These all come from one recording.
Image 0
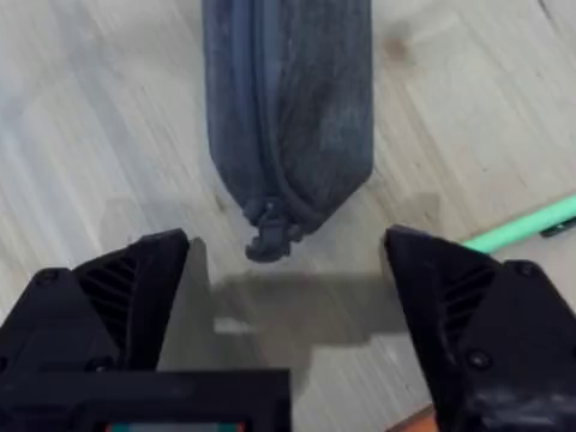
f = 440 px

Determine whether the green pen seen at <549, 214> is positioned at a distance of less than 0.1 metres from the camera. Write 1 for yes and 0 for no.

0

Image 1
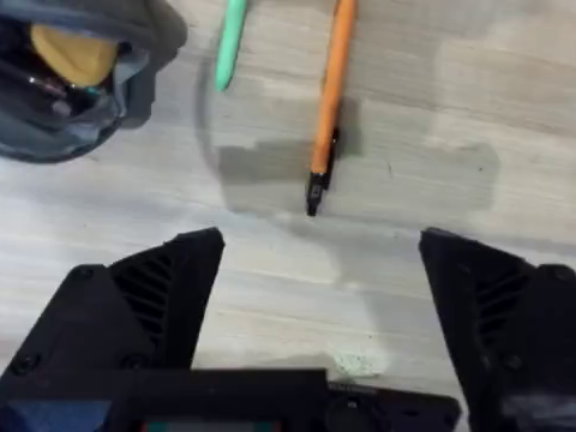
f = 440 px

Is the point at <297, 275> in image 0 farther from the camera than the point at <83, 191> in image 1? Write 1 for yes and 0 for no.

0

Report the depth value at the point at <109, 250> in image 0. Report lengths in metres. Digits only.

0.237

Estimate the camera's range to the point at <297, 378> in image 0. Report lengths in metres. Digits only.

0.231

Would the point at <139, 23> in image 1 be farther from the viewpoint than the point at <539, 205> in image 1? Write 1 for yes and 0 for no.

0

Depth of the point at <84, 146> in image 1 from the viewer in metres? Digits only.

0.243

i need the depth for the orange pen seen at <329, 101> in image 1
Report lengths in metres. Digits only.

0.279

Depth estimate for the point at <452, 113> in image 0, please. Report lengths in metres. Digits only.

0.241

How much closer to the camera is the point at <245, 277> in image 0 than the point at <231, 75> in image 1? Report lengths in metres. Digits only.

0.047

